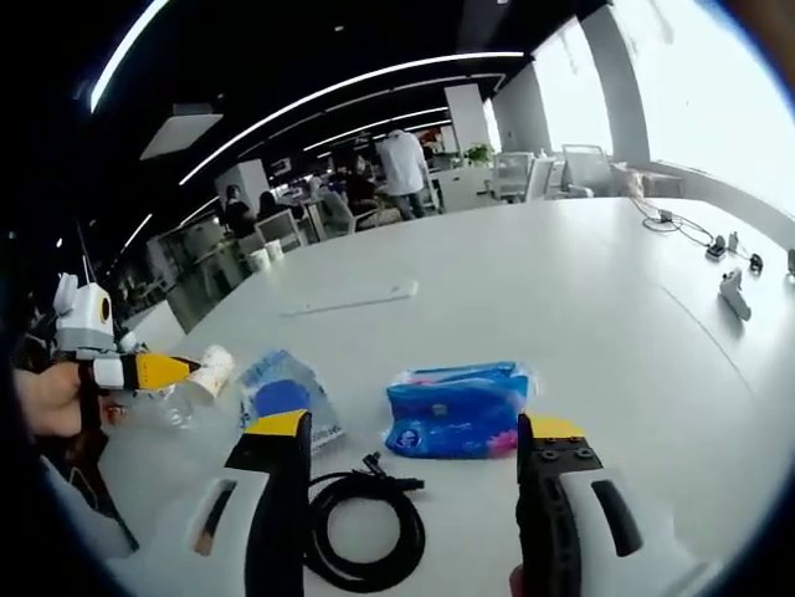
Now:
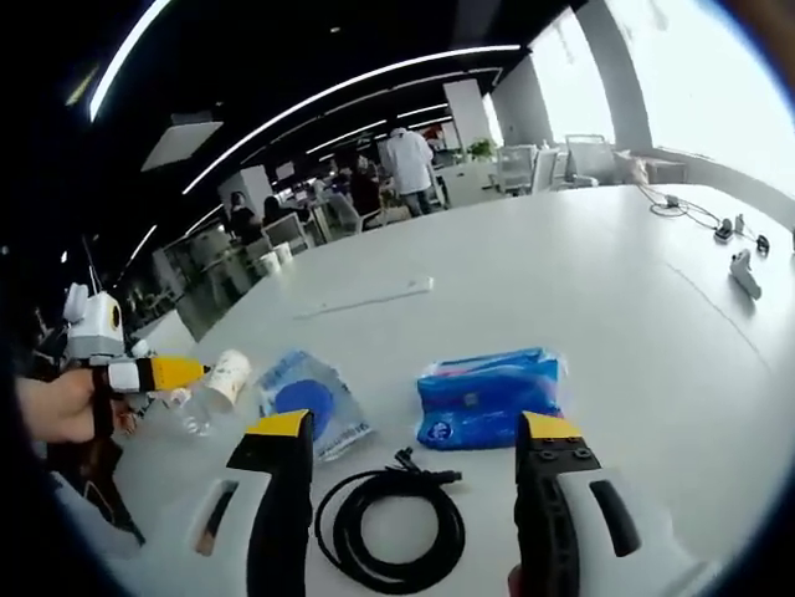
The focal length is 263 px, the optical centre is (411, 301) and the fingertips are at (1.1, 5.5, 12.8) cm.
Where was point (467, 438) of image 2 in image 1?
[434, 447]
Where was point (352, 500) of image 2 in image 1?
[319, 500]
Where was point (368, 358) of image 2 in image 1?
[346, 362]
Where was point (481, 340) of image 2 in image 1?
[459, 348]
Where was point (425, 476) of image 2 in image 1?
[389, 482]
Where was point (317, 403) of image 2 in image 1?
[294, 403]
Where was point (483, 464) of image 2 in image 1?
[448, 473]
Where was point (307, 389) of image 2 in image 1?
[286, 389]
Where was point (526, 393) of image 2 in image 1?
[495, 407]
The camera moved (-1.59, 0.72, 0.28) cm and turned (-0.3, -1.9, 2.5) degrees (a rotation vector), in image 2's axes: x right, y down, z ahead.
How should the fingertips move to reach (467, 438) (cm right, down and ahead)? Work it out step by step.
Match in image 1: (434, 447)
Lens distortion: too large to triangulate
Depth by eye: about 20.1 cm
Right of the camera: about 4.9 cm
Down from the camera: about 11.8 cm
From the fingertips = (right, down, depth) - fingertips = (4.9, 11.8, 20.1) - (1.1, 5.5, 12.8) = (3.8, 6.3, 7.3) cm
Is that point where the fingertips would close? no
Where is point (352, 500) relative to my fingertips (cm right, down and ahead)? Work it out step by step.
Match in image 1: (319, 500)
Lens distortion: too large to triangulate
Depth by eye: about 17.1 cm
Right of the camera: about -5.0 cm
Down from the camera: about 16.8 cm
From the fingertips = (right, down, depth) - fingertips = (-5.0, 16.8, 17.1) - (1.1, 5.5, 12.8) = (-6.1, 11.3, 4.3) cm
Is that point where the fingertips would close? no
